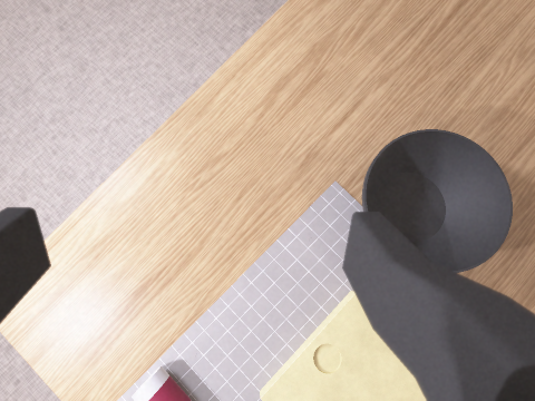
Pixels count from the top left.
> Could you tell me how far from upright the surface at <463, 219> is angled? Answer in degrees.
36
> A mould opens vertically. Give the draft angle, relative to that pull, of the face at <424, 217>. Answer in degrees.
90
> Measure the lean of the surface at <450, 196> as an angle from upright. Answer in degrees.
40
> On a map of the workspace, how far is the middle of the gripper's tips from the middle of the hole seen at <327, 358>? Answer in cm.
16.9
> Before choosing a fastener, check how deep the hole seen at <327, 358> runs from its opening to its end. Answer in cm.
0.4
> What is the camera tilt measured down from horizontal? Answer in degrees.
80
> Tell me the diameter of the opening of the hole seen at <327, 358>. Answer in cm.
3.3
